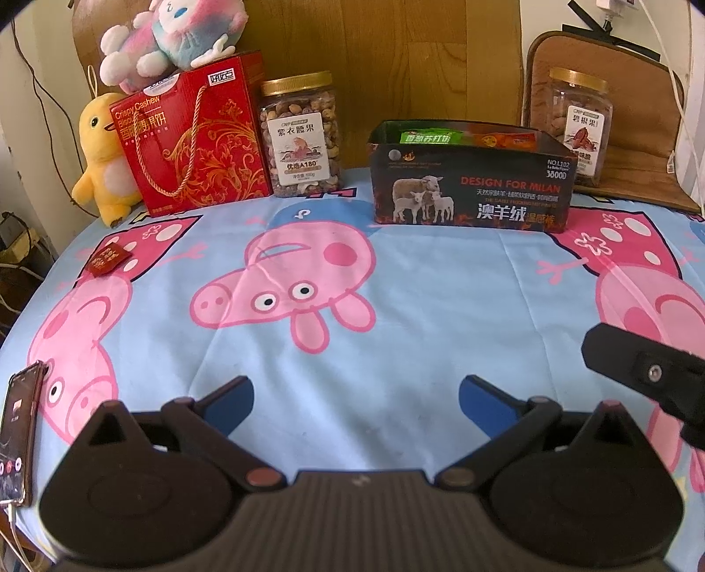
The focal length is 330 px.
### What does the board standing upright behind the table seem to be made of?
Wood

### Tell me the distance from the viewpoint to pixel x=115, y=161. I need it in centimetres.
35.4

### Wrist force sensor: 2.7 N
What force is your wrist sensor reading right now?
My wrist force sensor is reading 2.7 N.

### For pixel x=168, y=100 and pixel x=174, y=371, whose distance to the camera is larger?
pixel x=168, y=100

### is the open black box @ x=472, y=189 more distant from the lens than the cashew jar @ x=302, y=132
no

### Work out how far the pecan jar @ x=580, y=126 is from the camera's viewpoint. I need it in centimetres.
31.7

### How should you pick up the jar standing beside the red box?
Grip it firmly around the middle of its body and keep it upright, rather than lifting it by the lid.

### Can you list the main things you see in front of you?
Plush toys, boxes, jars, snack packets, phone, cartoon tablecloth

